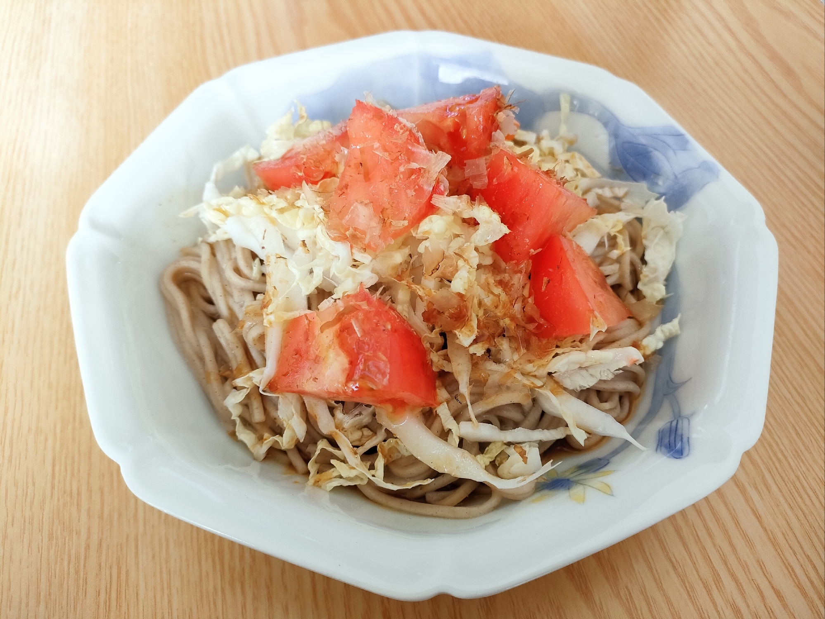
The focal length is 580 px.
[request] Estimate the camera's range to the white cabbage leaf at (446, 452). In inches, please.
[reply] Estimated at 7.1 inches.
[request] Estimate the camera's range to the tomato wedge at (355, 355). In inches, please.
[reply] Estimated at 6.7 inches.
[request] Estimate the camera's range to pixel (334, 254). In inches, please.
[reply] Estimated at 7.3 inches.
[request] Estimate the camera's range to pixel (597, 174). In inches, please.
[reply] Estimated at 8.9 inches.
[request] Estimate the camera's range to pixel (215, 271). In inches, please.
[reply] Estimated at 8.6 inches.
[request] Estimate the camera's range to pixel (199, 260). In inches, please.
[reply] Estimated at 8.7 inches.
